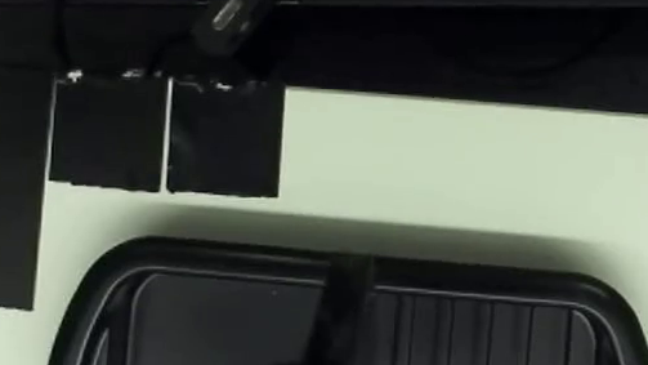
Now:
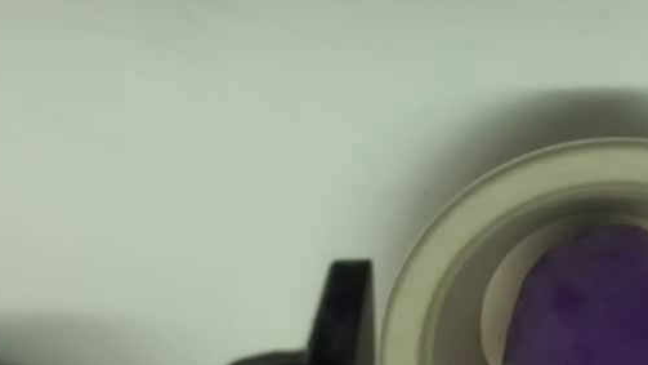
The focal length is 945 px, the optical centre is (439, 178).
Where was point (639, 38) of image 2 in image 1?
out of view
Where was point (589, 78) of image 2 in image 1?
out of view
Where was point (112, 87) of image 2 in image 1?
out of view
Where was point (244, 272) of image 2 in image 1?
out of view
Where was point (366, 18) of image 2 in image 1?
out of view
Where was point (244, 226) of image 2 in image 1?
out of view
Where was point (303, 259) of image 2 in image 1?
out of view
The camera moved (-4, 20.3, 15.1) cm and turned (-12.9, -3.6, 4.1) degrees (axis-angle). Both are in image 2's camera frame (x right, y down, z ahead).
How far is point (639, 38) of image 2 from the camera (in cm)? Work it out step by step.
Match in image 1: out of view, so can't triangulate
Depth ≈ 32.9 cm
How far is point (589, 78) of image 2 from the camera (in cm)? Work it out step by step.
Match in image 1: out of view, so can't triangulate
Depth ≈ 33.4 cm
